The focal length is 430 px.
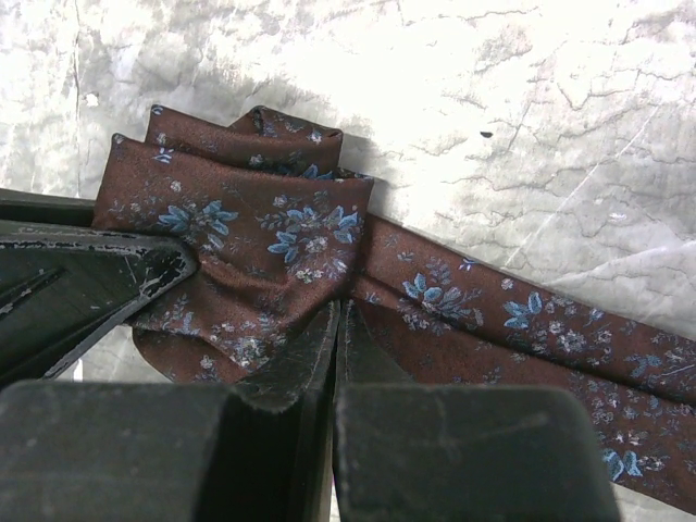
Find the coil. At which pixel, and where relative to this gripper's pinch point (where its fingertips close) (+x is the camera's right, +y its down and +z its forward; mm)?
(256, 223), offset (-25, -29, -18)

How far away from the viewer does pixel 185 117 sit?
0.122 metres

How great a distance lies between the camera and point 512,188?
0.435ft

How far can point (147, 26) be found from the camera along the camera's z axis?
0.161 m

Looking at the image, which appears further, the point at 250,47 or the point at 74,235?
the point at 250,47

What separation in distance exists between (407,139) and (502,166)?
3.2 centimetres

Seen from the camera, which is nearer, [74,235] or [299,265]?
[74,235]

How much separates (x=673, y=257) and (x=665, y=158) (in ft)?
0.094

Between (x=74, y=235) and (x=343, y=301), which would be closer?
(x=74, y=235)

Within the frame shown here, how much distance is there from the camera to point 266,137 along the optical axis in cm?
12.7

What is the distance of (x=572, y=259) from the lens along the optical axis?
0.131 meters

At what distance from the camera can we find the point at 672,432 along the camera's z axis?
126 millimetres

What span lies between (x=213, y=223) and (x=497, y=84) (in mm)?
95

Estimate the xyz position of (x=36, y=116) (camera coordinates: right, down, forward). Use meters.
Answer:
(-0.143, -0.063, 0.189)

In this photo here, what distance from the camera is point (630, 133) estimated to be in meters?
0.119

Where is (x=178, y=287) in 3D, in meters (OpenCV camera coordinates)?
(-0.059, 0.010, 0.141)

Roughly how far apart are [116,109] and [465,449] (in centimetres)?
19.4

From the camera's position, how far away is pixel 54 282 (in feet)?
0.382
